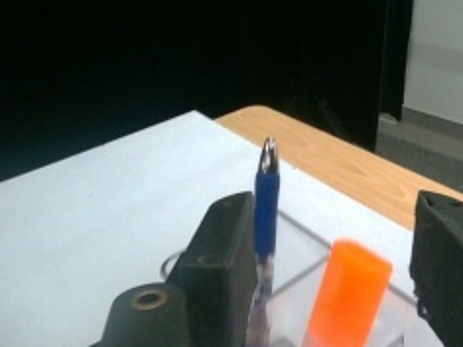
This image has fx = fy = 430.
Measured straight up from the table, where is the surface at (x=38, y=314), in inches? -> 0.0
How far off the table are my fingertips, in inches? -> 6.3
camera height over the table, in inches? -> 9.2
